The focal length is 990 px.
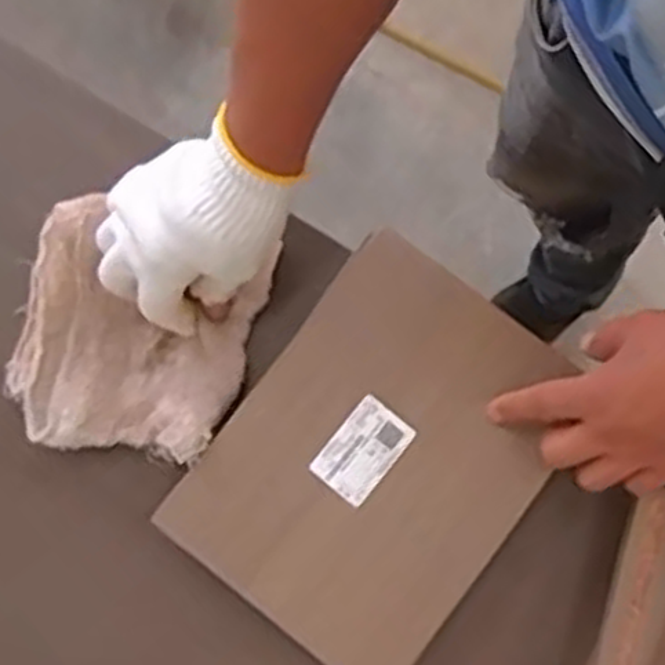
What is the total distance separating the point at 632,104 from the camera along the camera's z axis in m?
0.53

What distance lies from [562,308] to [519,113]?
0.55 m

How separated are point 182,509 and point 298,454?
0.08 m

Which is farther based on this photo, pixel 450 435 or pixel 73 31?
pixel 73 31

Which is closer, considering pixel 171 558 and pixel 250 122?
pixel 250 122

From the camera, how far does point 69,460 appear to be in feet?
2.20

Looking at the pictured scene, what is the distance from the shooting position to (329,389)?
2.068 feet

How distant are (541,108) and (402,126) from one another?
71.6 centimetres

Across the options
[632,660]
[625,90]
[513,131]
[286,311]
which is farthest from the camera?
[513,131]

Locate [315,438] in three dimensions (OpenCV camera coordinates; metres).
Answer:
(-0.011, 0.066, 0.626)

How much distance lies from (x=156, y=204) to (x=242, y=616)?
10.85 inches

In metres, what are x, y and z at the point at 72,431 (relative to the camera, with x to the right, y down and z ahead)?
(-0.166, 0.062, 0.648)

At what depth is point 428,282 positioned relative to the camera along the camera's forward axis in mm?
637

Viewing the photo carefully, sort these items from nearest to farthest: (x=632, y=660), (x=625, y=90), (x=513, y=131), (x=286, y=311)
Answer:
(x=625, y=90) < (x=632, y=660) < (x=286, y=311) < (x=513, y=131)

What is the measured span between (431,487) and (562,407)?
10.1 centimetres

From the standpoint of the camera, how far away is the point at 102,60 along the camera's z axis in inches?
54.08

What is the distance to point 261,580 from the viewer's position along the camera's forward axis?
61.2 cm

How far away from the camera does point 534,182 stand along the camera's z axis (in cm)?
80.2

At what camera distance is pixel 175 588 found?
0.67m

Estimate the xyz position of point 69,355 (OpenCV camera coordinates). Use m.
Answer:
(-0.170, 0.014, 0.657)

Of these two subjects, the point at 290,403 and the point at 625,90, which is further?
the point at 290,403

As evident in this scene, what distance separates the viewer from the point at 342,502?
621mm

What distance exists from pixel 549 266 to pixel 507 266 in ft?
0.39
